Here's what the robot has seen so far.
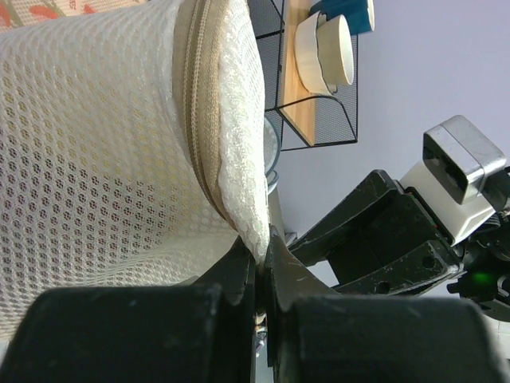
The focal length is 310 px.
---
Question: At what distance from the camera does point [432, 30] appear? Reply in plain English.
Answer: Point [432, 30] has a depth from the camera of 25.8 inches.

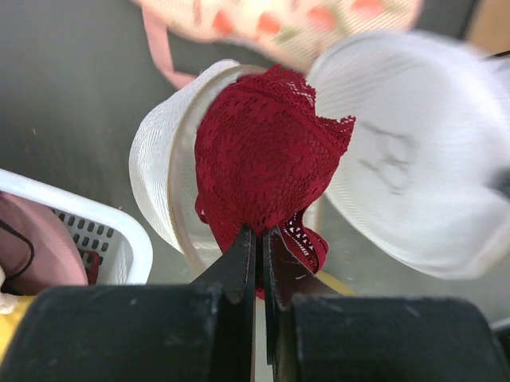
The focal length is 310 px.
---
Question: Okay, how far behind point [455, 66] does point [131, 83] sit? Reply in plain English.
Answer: Point [131, 83] is more remote from the camera than point [455, 66] by 6.5 inches.

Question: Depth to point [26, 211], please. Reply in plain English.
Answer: The camera is separated from point [26, 211] by 9.3 inches.

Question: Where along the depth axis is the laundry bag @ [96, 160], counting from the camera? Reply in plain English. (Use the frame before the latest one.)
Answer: From the look of it, the laundry bag @ [96, 160] is 5.9 inches from the camera.

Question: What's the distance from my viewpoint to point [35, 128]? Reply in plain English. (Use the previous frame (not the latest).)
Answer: The depth at point [35, 128] is 5.7 inches.

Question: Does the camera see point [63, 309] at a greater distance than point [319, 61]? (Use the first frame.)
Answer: no

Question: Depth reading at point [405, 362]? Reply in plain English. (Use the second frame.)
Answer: The camera sees point [405, 362] at a depth of 1.1 inches.

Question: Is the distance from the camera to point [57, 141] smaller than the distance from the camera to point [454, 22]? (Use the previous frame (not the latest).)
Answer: yes

